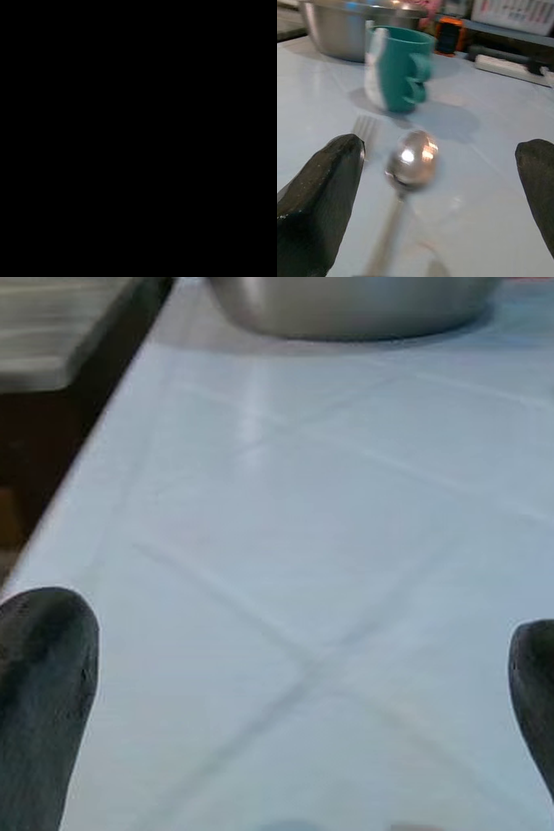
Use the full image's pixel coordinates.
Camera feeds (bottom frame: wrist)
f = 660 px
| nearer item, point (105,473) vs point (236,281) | point (105,473) |
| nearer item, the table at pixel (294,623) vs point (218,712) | point (218,712) |
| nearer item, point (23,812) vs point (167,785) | point (23,812) |
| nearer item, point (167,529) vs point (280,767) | point (280,767) |
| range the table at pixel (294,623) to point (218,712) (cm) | 4.0 |
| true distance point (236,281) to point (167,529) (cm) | 28.0 |
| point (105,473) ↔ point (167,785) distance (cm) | 16.8 |
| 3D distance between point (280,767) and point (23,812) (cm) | 9.1 |
